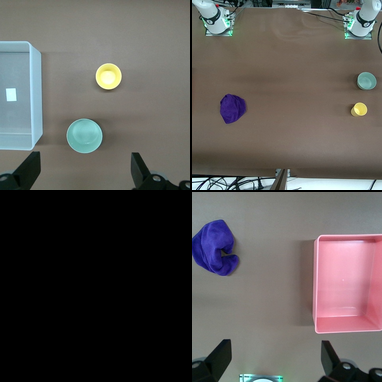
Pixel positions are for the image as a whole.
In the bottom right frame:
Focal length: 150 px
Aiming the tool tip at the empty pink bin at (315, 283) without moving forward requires one hundred five millimetres to the right and thirty-three millimetres up.
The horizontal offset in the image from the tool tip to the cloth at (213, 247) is two hundred eleven millimetres to the left.
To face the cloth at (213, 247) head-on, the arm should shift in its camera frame up.
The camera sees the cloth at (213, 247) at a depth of four hundred sixty-one millimetres.
